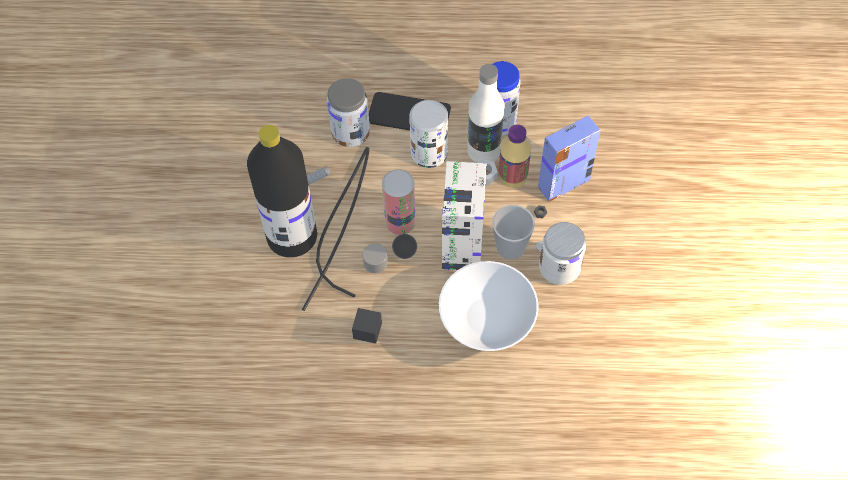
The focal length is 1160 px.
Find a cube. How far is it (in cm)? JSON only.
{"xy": [367, 325], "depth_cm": 187.0}
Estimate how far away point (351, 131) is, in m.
2.036
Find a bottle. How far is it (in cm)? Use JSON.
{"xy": [485, 117], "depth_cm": 194.1}
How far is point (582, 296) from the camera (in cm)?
193.5
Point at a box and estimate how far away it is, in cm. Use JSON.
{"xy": [568, 158], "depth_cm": 192.7}
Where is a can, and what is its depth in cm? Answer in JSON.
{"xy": [429, 133], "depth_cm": 196.2}
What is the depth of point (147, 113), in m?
2.126
